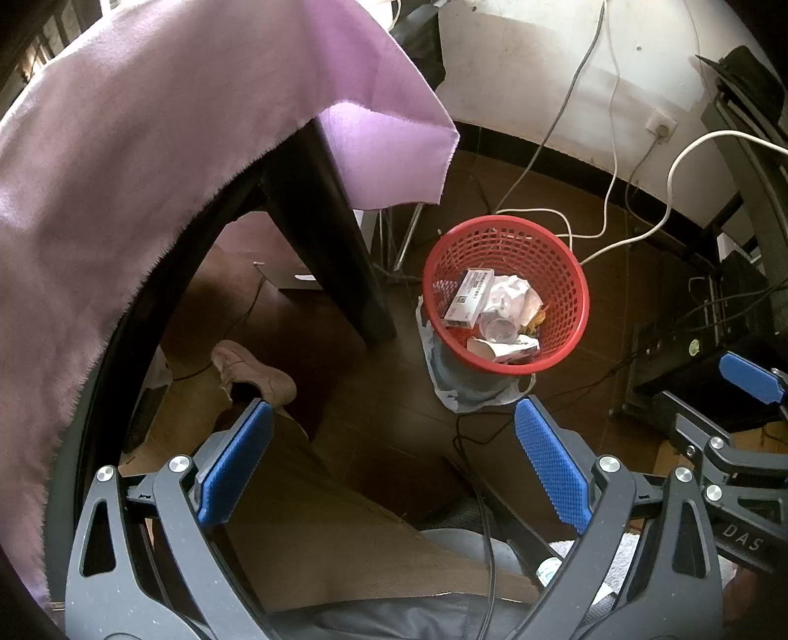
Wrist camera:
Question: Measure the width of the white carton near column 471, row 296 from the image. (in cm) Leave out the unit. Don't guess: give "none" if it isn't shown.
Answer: 4.2

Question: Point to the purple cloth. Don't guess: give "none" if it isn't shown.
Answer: column 173, row 163

